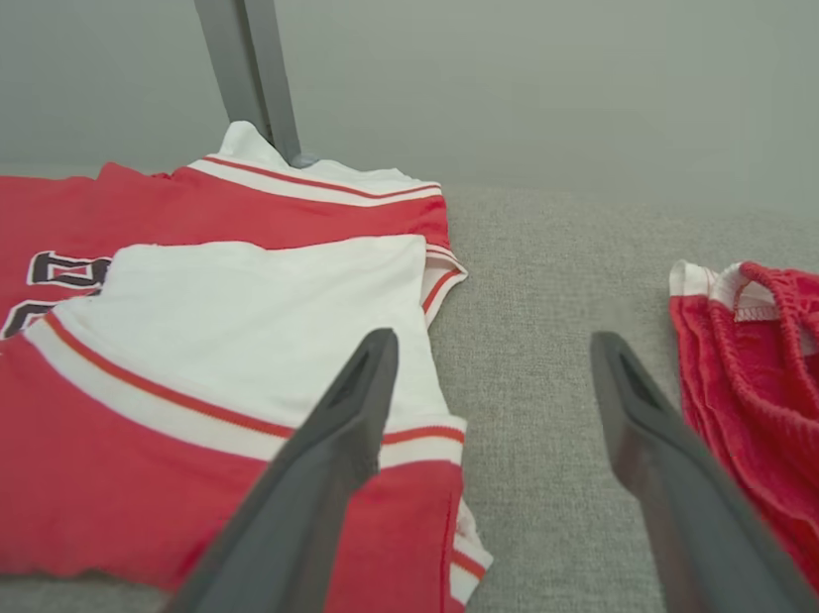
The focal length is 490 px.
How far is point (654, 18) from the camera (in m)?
0.49
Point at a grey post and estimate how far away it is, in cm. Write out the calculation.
Location: (243, 50)
Opposite edges: (211, 65), (281, 48)
Span in the image = √((281 − 211)² + (65 − 48)²) = 72 px
Physical span ≈ 7.9 cm
Distance from the camera = focal length × physical span / span in the image = 490 × 7.9 / 72 = 53.8 cm
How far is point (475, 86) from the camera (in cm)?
53.8
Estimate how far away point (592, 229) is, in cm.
29.5
